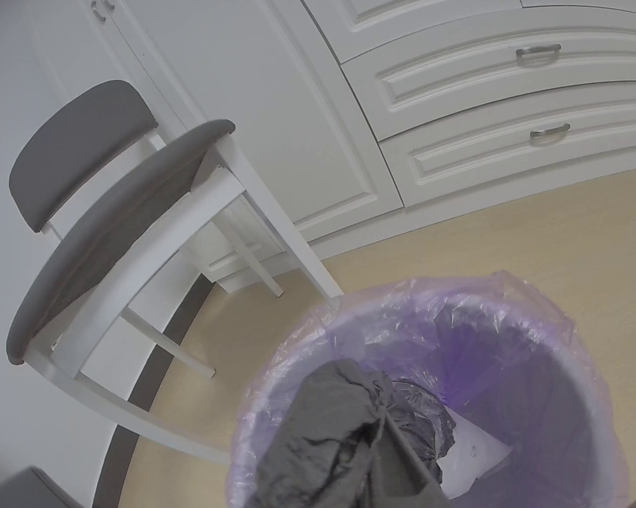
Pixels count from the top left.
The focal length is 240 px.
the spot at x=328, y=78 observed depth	43.8 centimetres
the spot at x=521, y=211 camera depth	45.3 centimetres
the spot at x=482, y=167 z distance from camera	46.7 centimetres
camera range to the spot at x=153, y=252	23.8 centimetres
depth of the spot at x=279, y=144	55.5 centimetres
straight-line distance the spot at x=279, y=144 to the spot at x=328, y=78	18.9 centimetres
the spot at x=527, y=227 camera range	41.2 centimetres
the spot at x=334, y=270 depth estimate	69.9 centimetres
